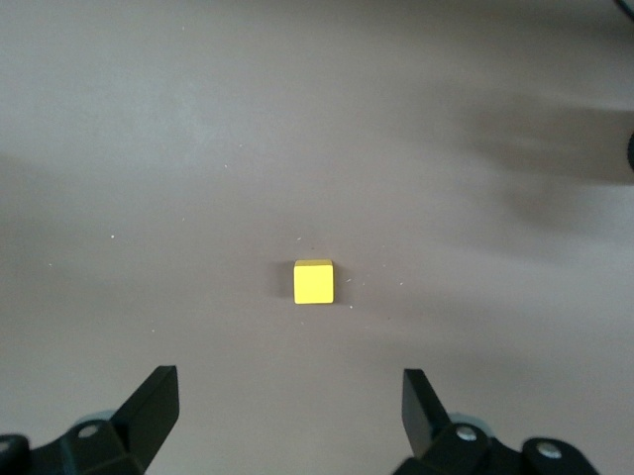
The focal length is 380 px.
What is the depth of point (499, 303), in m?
0.53
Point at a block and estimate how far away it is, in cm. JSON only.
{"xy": [313, 276], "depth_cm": 48.8}
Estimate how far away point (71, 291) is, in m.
0.55
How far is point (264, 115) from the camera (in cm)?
51.3
